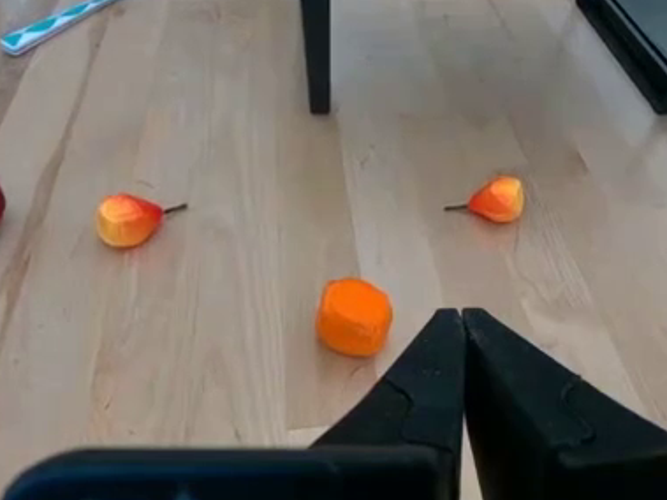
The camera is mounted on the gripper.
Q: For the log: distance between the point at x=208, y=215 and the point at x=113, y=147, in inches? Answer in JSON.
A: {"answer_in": 3.8}
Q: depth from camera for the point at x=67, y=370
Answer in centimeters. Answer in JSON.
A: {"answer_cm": 30.1}
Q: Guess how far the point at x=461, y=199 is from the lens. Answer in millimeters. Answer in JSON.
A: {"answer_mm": 390}
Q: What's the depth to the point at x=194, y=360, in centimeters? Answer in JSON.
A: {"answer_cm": 30.6}
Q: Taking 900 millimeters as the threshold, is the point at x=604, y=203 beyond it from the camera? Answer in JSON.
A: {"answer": false}
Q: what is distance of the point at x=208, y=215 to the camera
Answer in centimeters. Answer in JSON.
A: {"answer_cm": 37.4}
